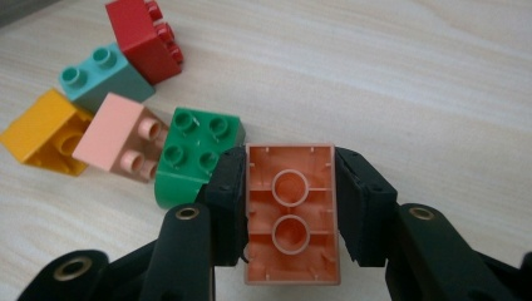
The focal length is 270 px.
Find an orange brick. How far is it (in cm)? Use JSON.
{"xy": [291, 212], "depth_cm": 9.0}
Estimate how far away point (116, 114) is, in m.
0.117
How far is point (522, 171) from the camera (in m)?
0.127
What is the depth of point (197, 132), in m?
0.124
